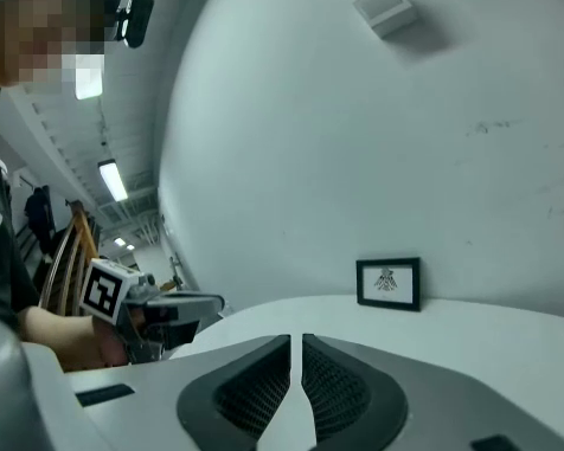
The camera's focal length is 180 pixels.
In this photo, of the surface at 346,225 and the surface at 180,123, the one closer to the camera is the surface at 346,225.
The camera is separated from the surface at 346,233 by 17.0 inches.
The distance from the camera to the surface at 231,160 comes out to 28.8 inches.
The distance between the lens and the surface at 320,233 is 19.6 inches.
The camera is separated from the surface at 329,195 by 17.3 inches.
The estimated depth of the surface at 181,131 from the camera is 43.1 inches.
